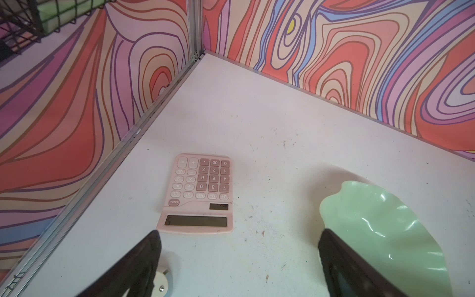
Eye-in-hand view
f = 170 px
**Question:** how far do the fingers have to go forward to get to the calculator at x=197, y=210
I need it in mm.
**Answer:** Close to 148 mm.

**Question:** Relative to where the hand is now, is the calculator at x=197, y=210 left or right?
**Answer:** The answer is left.

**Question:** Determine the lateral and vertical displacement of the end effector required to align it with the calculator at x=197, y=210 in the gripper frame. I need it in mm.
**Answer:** Shift 69 mm left and 134 mm down.

